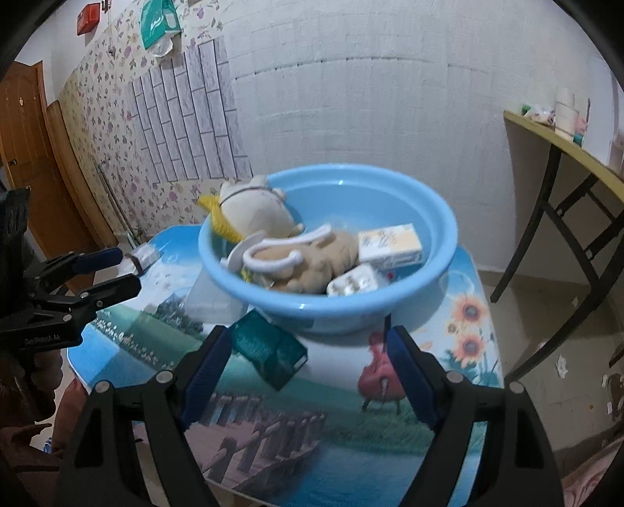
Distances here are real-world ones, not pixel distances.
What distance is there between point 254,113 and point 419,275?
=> Around 80 centimeters
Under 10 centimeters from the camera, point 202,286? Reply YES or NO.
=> NO
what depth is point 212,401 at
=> Around 18 centimeters
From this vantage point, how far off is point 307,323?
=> Around 20 centimeters
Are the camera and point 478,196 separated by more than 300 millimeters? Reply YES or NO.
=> YES
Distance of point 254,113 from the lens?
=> Around 69 centimeters
